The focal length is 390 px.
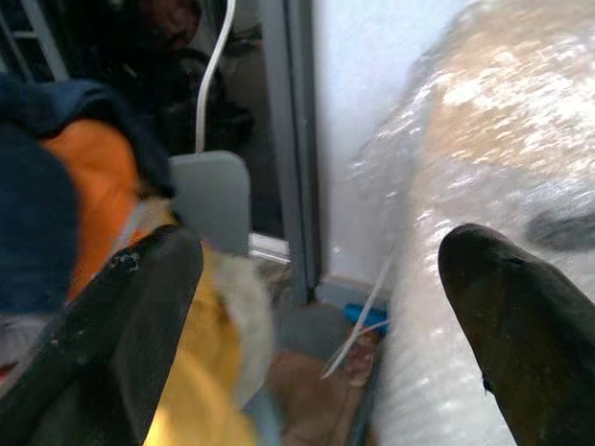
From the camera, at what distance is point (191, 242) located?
0.322ft

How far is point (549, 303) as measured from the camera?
66mm

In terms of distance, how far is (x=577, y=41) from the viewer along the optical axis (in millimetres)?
156

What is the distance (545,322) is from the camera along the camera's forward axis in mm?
65

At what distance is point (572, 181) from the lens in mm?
164

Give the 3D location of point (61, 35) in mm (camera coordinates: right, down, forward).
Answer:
(-568, -454, 942)

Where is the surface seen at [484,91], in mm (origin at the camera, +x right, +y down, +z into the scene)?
(89, -62, 184)

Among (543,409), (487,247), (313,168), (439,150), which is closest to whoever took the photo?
(543,409)

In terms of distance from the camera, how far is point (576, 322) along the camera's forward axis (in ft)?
0.20

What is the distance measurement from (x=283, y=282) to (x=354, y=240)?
0.29m

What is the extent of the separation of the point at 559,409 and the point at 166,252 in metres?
0.07

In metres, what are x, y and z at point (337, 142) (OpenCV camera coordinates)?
(0.083, -0.167, 0.806)

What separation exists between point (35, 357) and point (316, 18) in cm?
74.2

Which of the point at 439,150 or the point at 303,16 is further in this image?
the point at 303,16

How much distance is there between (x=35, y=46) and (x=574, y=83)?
119.0cm

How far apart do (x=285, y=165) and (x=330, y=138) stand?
11.4cm

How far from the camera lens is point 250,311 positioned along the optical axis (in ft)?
1.08

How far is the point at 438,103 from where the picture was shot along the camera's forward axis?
198mm

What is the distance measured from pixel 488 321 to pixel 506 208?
0.416 ft

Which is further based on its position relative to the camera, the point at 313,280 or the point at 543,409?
the point at 313,280

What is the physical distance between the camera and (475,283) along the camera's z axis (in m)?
0.09

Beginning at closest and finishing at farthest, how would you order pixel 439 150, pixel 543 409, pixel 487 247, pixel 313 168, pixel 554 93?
pixel 543 409 < pixel 487 247 < pixel 554 93 < pixel 439 150 < pixel 313 168

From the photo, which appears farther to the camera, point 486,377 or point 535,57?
point 535,57
